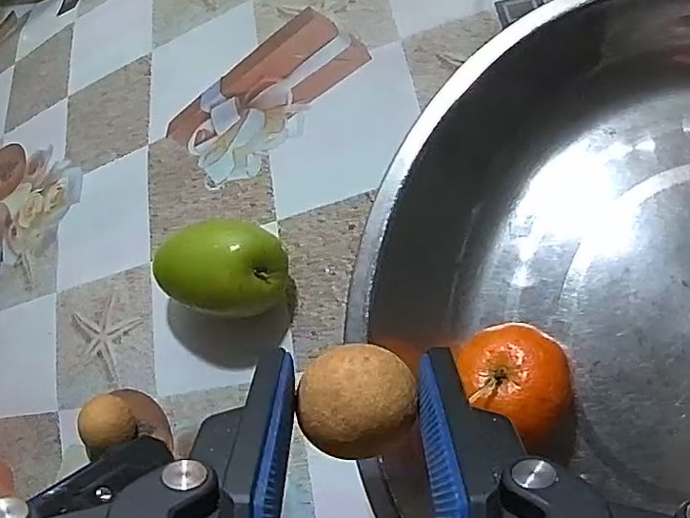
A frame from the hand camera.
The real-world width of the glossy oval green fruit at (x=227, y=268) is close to 34 mm.
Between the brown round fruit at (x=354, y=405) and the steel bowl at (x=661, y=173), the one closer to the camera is the brown round fruit.
